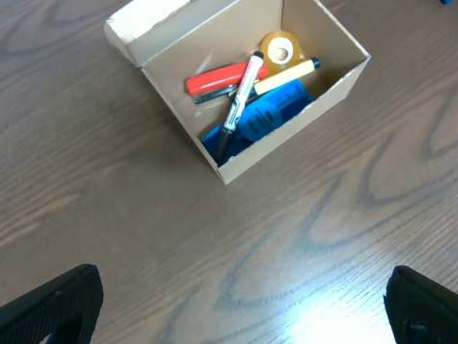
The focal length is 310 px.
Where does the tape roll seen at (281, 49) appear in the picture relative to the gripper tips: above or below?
Above.
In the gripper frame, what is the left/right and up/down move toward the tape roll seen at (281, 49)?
53 mm to the right and 39 mm up.
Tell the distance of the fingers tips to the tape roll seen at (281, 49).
367 mm.
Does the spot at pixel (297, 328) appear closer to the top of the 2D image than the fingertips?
No.
